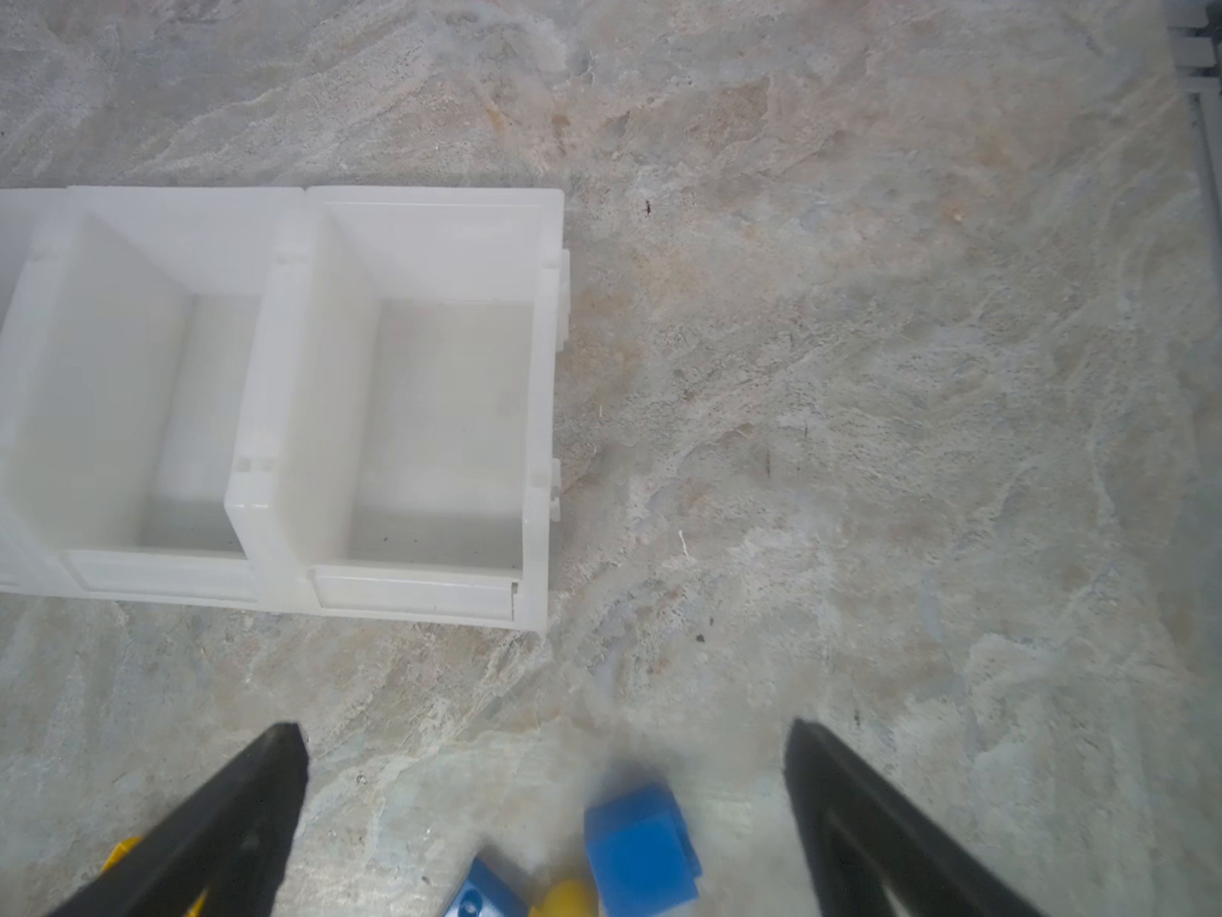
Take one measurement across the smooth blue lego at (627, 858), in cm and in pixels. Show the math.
Physical size ≈ 4.2 cm
Edges: (592, 872), (688, 837)
Apparent size = √((688 - 592)² + (872 - 837)²) = 102 px
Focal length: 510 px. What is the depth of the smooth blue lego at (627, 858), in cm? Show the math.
Depth = focal length · physical size / apparent size = 510 · 4.2 / 102 = 21.0 cm
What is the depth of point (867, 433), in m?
0.275
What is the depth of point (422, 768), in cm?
25.6
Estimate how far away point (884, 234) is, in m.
0.301
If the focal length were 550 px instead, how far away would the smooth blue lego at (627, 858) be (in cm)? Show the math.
Depth = focal length · physical size / apparent size = 550 · 4.2 / 102 = 22.6 cm
